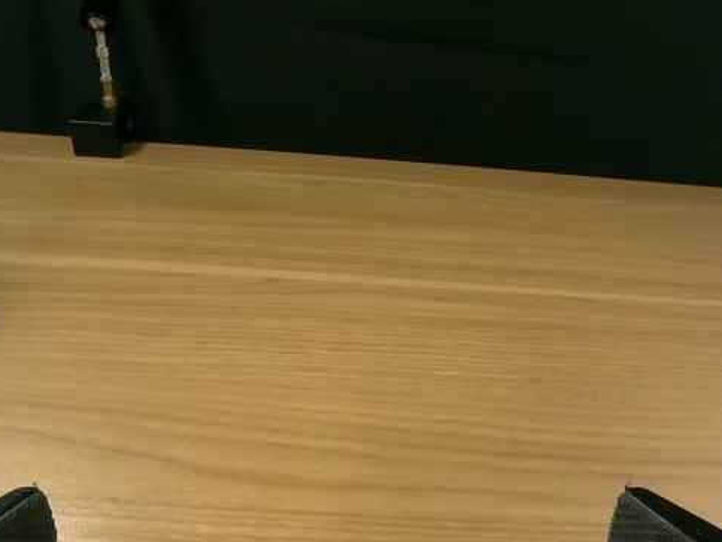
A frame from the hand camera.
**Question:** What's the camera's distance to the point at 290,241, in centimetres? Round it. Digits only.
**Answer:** 46

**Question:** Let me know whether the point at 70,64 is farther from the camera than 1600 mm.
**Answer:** no

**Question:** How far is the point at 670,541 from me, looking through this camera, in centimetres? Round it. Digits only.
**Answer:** 8

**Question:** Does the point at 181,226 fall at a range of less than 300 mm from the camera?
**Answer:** no

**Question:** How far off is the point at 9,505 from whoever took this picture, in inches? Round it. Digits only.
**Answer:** 3

